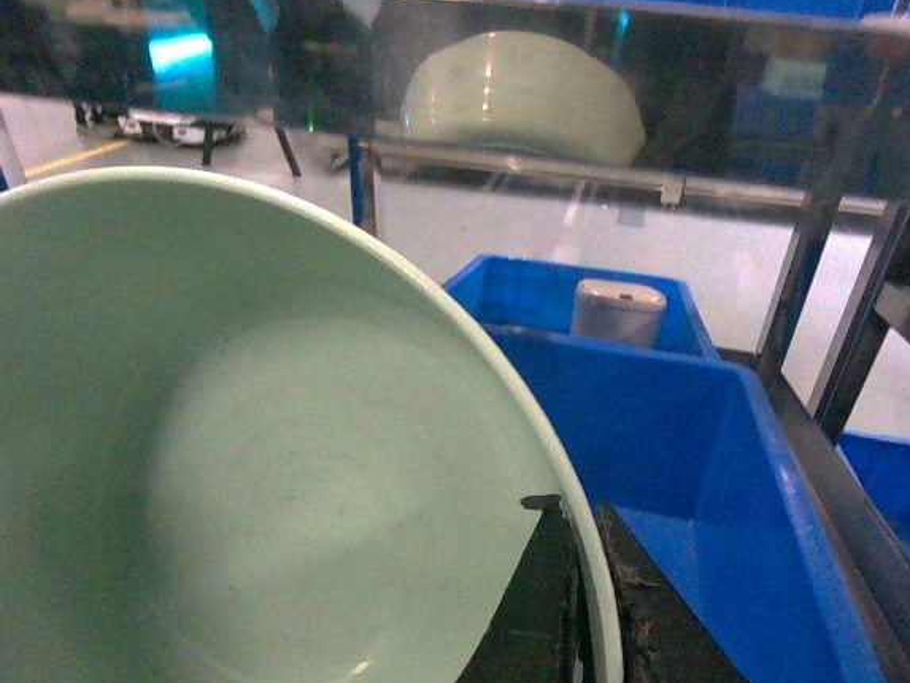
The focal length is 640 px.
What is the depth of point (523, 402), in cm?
8.5
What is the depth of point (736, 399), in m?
0.546
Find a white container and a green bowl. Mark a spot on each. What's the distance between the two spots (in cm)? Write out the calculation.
White container: at (618, 312), depth: about 88.1 cm
Green bowl: at (239, 490), depth: about 12.3 cm
Offset across the image: about 22.0 cm
Depth offset = 88.1 - 12.3 = 75.8 cm
Total distance = sqrt(offset across the image^2 + depth offset^2) = sqrt(22.0^2 + 75.8^2) = 78.9 cm
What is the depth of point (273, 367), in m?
0.116
